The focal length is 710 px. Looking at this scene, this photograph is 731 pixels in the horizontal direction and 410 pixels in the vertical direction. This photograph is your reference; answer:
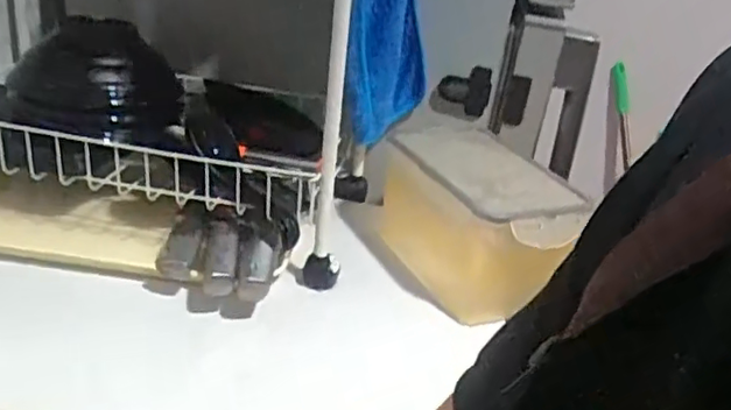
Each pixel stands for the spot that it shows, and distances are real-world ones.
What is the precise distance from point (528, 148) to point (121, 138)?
0.435 meters

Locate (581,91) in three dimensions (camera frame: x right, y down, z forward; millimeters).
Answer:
(260, -137, 848)

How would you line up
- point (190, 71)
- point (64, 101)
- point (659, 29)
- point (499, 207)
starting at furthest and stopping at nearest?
point (659, 29) > point (190, 71) > point (64, 101) > point (499, 207)

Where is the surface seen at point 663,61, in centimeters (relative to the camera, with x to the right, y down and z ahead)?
(56.1, -27.1, 132.3)

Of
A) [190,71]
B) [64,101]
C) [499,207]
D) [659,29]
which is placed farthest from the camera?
[659,29]

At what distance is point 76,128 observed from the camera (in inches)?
26.06

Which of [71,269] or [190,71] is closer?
[71,269]

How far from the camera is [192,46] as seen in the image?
0.731m

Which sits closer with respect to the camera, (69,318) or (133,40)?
(69,318)

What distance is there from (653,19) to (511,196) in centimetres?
83.6

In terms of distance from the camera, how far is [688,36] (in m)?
1.325

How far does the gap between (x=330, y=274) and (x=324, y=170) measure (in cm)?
9.6

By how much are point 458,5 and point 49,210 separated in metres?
0.489

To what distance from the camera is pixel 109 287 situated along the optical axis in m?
0.629

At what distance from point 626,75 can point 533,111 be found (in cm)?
63.9

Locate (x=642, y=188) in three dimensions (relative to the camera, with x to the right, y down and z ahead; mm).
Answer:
(111, -7, 283)

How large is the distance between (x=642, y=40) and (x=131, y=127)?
966mm

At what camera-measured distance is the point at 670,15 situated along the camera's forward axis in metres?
1.282

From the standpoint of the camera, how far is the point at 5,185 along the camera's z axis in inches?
27.25

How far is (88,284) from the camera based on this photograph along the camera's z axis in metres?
0.626

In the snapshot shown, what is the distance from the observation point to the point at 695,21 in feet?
4.310

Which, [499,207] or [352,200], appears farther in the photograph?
[352,200]

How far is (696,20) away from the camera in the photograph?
1313 mm
